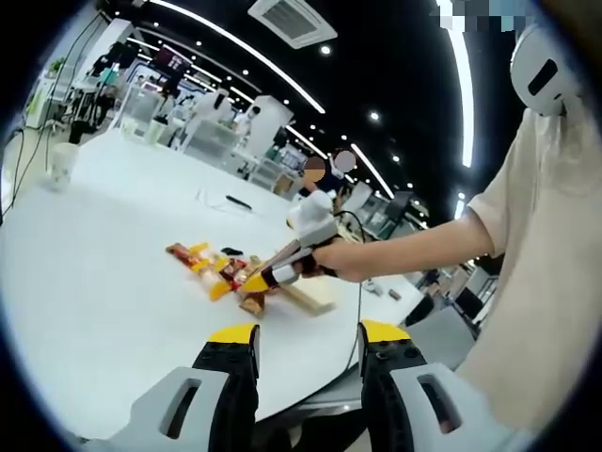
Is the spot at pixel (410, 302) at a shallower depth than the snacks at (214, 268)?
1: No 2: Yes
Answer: 1
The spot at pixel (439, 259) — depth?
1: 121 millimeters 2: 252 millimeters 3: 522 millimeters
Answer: 2
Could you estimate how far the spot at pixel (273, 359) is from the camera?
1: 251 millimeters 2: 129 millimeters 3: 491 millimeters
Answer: 1
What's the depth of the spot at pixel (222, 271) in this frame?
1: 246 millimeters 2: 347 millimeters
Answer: 2
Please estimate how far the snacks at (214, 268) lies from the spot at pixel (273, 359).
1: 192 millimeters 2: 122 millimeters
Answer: 1
